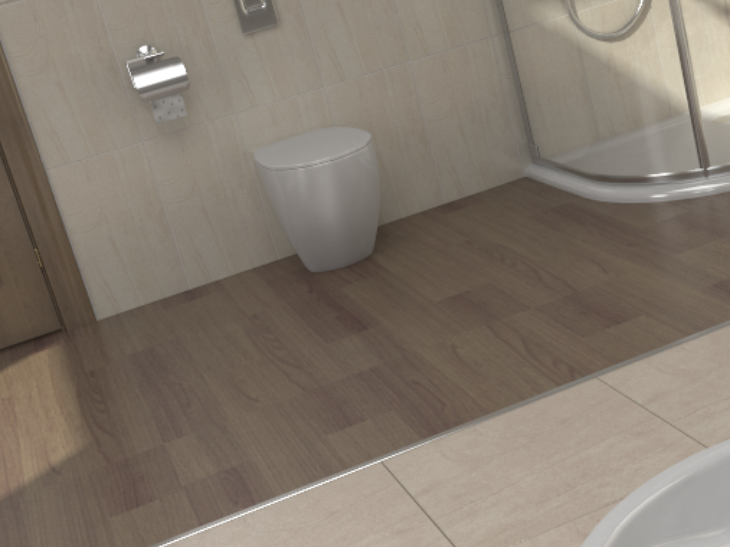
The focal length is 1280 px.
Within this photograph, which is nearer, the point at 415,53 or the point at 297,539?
the point at 297,539

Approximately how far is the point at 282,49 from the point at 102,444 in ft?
5.05

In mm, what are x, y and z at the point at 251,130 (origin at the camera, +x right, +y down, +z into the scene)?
(-363, -460, 4119)

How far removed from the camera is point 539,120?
424cm

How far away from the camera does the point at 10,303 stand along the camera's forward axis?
159 inches

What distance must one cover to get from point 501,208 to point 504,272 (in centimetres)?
66

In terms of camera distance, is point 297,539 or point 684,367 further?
point 684,367

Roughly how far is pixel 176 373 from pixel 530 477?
134 centimetres

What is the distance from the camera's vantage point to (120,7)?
12.9 feet

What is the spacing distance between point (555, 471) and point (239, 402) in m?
1.00

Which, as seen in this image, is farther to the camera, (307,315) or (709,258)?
(307,315)

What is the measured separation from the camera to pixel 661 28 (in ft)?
11.8

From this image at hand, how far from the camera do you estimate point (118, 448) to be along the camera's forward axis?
120 inches

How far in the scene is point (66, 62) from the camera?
3.91 metres

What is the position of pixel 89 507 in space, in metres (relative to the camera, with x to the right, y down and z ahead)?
(-0.58, 0.50, 2.77)

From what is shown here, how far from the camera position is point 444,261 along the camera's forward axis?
376 centimetres

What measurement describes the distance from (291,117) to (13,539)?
184 cm

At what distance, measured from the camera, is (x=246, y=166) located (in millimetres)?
4136

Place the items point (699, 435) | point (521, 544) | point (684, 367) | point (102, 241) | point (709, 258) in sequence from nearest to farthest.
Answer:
point (521, 544) → point (699, 435) → point (684, 367) → point (709, 258) → point (102, 241)

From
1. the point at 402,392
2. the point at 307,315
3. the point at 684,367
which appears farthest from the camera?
the point at 307,315

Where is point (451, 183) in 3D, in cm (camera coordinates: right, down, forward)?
(30, -31, 436)

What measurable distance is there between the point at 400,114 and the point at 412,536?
2207mm

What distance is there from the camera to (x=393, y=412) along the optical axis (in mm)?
2819
